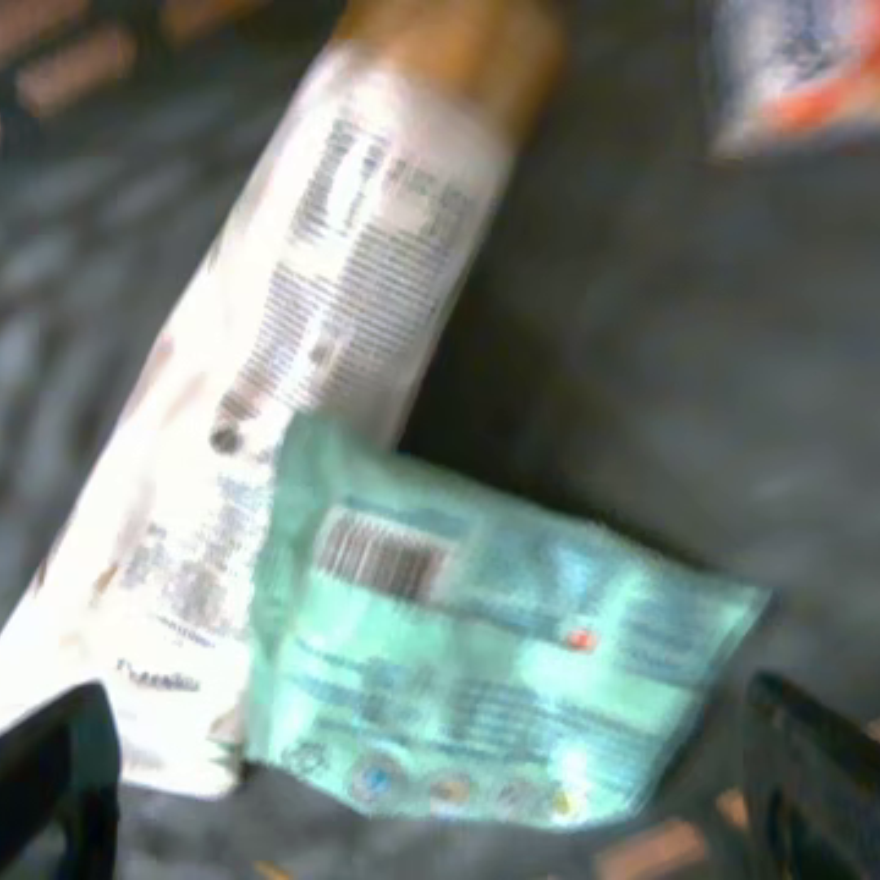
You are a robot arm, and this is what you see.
The horizontal direction the teal pouch must move in the image to reach the orange packet is right.
The vertical direction in the picture that takes the teal pouch to the orange packet is up.
